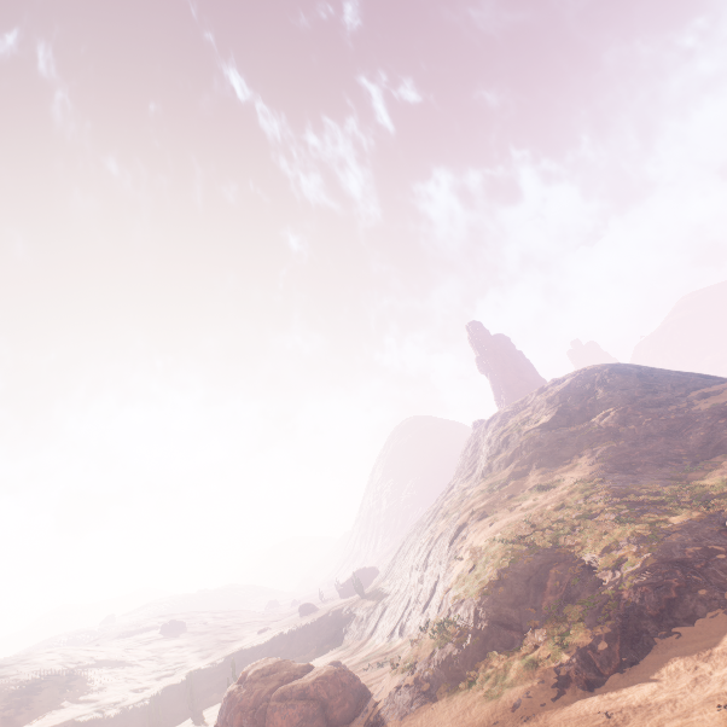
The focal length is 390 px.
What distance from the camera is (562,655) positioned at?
1914 centimetres

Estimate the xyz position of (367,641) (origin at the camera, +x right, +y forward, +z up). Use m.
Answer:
(0.56, 49.67, -35.38)

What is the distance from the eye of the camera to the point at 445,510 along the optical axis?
60707 millimetres

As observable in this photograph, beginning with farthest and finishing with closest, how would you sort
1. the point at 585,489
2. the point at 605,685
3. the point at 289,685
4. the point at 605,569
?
the point at 585,489 → the point at 289,685 → the point at 605,569 → the point at 605,685

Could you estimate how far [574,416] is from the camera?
55.8 m

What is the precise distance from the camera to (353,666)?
4202cm

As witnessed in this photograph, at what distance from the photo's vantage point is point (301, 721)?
77.4 ft

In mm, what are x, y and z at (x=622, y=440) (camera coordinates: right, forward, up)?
(29535, 44200, -8835)

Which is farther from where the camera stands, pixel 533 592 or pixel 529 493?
pixel 529 493

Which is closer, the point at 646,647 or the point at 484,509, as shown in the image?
the point at 646,647

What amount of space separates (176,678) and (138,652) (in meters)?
21.7

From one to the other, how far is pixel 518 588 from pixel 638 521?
10140mm

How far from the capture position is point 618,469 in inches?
1545

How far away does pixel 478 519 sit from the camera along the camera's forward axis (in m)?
39.4

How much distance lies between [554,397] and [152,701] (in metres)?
69.2

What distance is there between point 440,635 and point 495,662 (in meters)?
4.29

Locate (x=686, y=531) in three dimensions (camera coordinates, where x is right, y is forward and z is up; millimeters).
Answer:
(19734, 23792, -10337)

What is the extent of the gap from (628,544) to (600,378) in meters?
42.7

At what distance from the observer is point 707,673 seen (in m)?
15.4

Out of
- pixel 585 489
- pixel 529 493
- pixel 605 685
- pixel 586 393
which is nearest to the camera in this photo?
pixel 605 685

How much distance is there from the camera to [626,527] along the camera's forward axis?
2631cm

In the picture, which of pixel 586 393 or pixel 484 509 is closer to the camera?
pixel 484 509

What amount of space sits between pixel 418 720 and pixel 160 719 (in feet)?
150
